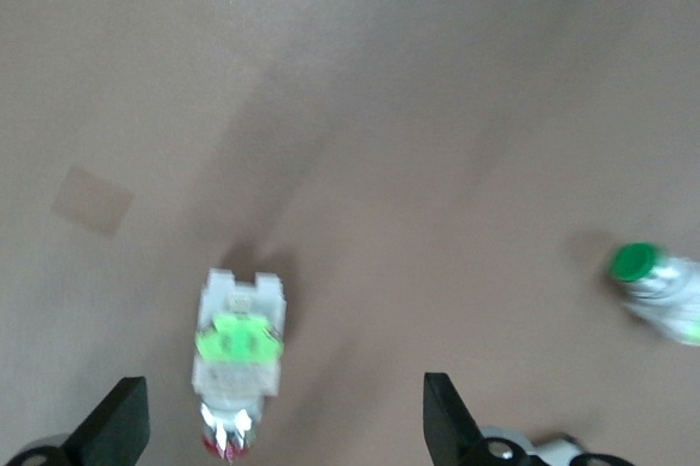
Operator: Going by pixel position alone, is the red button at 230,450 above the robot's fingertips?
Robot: No.
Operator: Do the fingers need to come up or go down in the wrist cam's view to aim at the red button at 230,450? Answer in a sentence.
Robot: To face the red button at 230,450 head-on, the arm should shift in its camera frame down.
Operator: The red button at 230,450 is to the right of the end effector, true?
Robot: No
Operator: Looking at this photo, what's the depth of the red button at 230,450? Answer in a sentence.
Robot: Looking through the camera, the red button at 230,450 is about 8.2 inches away.
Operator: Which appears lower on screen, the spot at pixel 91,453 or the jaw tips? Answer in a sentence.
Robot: In the picture, the spot at pixel 91,453 appears lower than the jaw tips.
